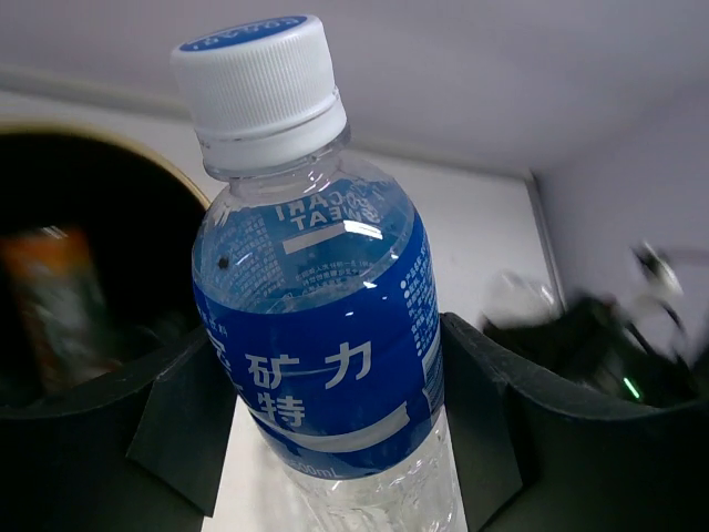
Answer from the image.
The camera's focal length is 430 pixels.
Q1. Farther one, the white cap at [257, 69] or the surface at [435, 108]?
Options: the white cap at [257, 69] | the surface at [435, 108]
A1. the surface at [435, 108]

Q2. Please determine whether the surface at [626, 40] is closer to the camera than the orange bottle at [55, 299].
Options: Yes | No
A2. No

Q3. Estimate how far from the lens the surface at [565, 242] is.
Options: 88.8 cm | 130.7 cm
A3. 88.8 cm

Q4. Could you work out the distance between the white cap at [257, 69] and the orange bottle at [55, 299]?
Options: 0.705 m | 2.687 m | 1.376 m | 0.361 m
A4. 0.361 m

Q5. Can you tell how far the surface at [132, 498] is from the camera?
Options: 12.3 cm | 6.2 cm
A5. 6.2 cm

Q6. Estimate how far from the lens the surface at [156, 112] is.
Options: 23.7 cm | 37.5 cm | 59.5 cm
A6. 59.5 cm

